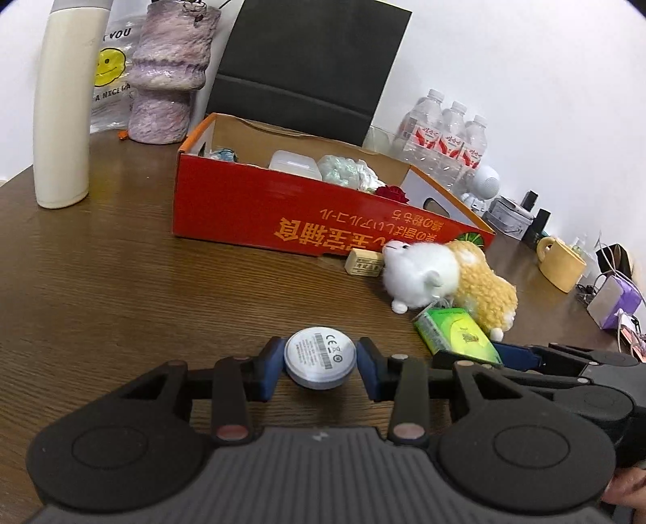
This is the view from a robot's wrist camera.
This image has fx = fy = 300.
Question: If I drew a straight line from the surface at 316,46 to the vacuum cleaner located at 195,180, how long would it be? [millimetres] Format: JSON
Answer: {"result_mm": null}

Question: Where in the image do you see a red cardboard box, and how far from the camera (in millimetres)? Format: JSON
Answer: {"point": [283, 214], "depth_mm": 233}

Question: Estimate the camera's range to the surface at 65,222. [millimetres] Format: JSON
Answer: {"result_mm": 191}

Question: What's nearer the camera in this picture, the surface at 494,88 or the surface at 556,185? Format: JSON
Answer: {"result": "surface at 494,88"}

